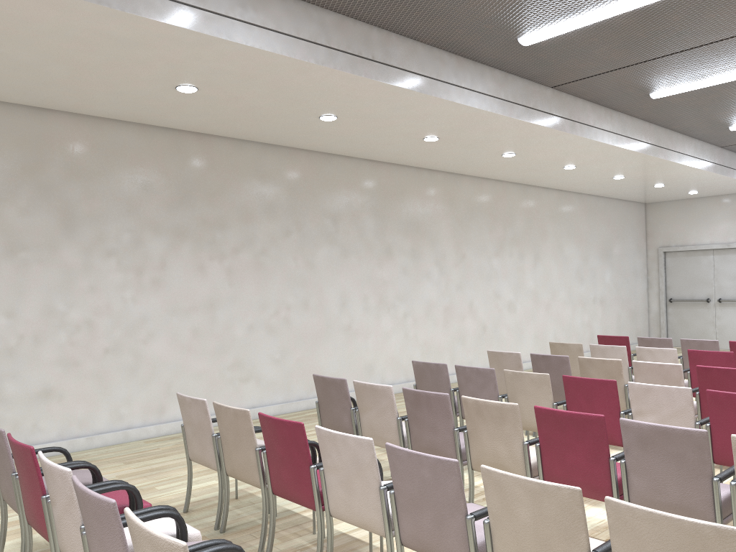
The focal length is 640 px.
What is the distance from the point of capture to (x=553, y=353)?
26.0 ft

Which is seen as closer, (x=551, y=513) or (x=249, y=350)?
(x=551, y=513)

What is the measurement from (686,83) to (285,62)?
205 inches

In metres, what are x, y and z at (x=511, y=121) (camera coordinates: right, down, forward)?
(1.66, -1.80, 7.36)

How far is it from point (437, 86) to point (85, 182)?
3805 mm

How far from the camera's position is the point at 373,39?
5.79 meters

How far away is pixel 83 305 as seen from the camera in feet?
21.9

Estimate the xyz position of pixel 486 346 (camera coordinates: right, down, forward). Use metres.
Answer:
(2.09, 1.23, 11.24)

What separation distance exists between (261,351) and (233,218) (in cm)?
172

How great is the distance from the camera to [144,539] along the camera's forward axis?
202 centimetres

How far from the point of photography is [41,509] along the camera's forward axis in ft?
10.3

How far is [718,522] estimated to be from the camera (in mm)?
3143

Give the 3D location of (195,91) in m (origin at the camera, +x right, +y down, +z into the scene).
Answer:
(-1.61, -1.73, 5.95)

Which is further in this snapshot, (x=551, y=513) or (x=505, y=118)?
(x=505, y=118)

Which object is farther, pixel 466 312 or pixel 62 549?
pixel 466 312

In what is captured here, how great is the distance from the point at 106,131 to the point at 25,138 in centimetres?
81

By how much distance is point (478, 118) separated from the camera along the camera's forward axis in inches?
285

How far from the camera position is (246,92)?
6.06m

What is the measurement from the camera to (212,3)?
4704mm

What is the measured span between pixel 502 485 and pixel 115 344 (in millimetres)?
5458

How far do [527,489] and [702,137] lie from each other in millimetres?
10178

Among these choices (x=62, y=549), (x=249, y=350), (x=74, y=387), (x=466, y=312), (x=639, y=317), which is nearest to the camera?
(x=62, y=549)

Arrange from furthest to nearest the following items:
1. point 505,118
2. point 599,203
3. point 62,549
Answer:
point 599,203, point 505,118, point 62,549
